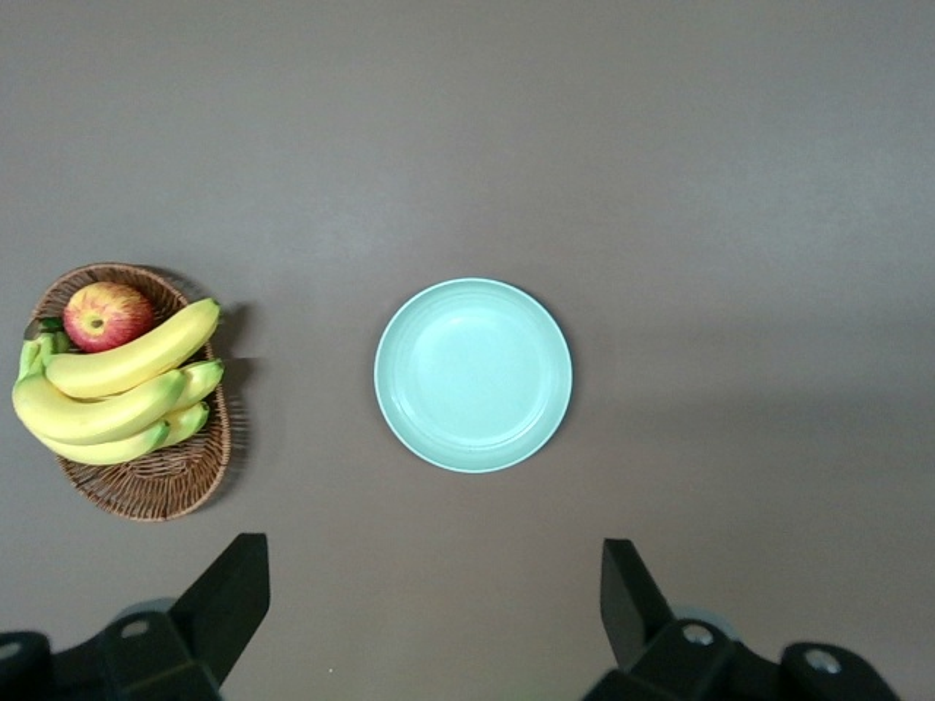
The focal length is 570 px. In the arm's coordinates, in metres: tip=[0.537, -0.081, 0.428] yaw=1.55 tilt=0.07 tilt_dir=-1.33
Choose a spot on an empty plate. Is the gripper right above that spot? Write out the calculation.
Empty plate: at (475, 374)
Going straight down, the gripper lands at: (492, 372)
Error right in the picture ≈ -0.017 m
Error up in the picture ≈ -0.002 m
Picture right, in the arm's axes = (cos(yaw), sin(yaw)) = (cos(1.55), sin(1.55)) = (0.021, 1.000)
Picture up, in the arm's axes = (-sin(yaw), cos(yaw)) = (-1.000, 0.021)
Move = error right × picture right + error up × picture up = -0.017 × (0.021, 1.000) + (-0.002) × (-1.000, 0.021) = (0.002, -0.017) m
Target = tip + move = (0.537, -0.081) + (0.002, -0.017) = (0.539, -0.098) m
Length of the move = √(0.002² + (-0.017)²) = 0.017 m
Lined up (within 0.02 m)? 0.017 < 0.02, so yes
